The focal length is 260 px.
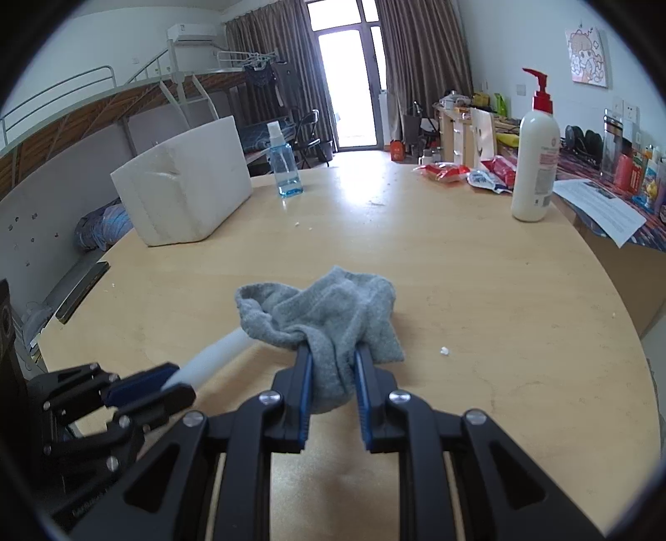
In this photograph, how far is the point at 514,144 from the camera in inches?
21.26

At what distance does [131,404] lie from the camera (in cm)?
9.4

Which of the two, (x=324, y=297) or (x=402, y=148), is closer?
(x=324, y=297)

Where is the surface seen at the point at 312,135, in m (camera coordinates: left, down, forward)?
(0.256, -1.803, 2.739)

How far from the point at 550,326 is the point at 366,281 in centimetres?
15.7

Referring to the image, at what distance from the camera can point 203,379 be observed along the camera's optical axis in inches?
5.20

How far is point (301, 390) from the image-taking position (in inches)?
3.26

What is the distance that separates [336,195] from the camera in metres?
0.373

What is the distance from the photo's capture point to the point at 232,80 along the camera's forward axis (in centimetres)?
221.9

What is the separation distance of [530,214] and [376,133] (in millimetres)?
3593

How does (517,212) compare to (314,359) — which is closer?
(314,359)

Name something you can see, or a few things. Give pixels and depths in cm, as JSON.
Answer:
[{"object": "white foam box", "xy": [187, 196], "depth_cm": 29.4}, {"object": "grey sock", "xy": [328, 316], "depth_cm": 12.8}]

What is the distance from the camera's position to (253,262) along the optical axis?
27.2 cm

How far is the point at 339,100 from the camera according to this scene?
9.707ft

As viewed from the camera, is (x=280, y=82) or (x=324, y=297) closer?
(x=324, y=297)

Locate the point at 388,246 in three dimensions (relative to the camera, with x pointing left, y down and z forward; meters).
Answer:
(-0.055, -0.037, 0.252)

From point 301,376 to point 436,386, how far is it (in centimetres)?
9.3

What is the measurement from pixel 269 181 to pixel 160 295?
0.338 meters
